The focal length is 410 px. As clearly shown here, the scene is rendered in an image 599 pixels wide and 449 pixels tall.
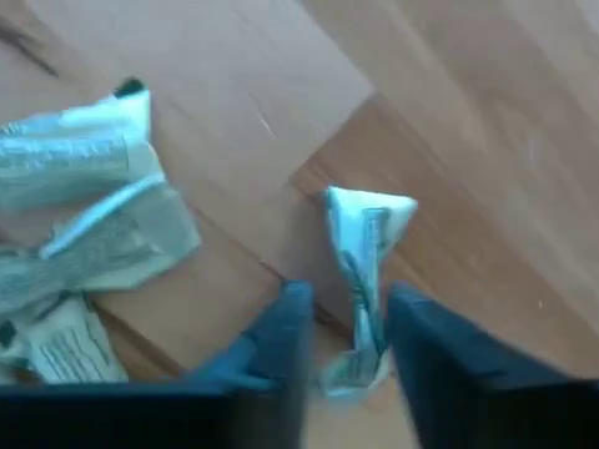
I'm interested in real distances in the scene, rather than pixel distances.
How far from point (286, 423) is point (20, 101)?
3.20 inches

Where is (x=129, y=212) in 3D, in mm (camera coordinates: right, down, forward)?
(-36, -3, 88)

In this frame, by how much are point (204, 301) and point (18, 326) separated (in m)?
0.040

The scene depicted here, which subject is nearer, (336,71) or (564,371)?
(336,71)

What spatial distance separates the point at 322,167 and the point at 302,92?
0.058ft

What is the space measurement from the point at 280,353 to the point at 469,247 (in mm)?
62

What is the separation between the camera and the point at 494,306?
0.108 m

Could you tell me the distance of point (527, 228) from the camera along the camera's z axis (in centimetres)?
10.5

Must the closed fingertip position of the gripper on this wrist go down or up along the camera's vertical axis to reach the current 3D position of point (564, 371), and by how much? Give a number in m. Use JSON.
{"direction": "down", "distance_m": 0.024}

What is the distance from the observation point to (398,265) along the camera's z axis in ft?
0.338

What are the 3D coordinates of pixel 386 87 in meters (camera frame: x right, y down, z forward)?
(0.020, -0.032, 0.094)

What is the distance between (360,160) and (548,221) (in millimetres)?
54

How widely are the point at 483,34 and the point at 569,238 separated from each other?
59 mm

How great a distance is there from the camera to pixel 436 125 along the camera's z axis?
0.097 metres

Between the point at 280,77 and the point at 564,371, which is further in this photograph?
the point at 564,371

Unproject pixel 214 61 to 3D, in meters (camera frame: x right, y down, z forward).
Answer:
(-0.019, -0.036, 0.089)

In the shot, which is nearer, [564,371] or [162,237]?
[162,237]

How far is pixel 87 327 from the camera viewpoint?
93mm

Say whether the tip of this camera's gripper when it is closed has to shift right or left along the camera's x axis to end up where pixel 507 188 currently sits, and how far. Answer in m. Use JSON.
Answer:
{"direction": "right", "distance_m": 0.039}

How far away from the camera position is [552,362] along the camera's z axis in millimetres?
113

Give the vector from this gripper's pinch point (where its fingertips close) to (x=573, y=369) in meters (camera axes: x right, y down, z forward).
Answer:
(0.066, 0.024, 0.006)

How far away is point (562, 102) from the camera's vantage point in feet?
0.324

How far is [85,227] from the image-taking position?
8.7cm

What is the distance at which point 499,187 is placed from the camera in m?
0.102

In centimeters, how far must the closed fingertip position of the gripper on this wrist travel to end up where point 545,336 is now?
5.7
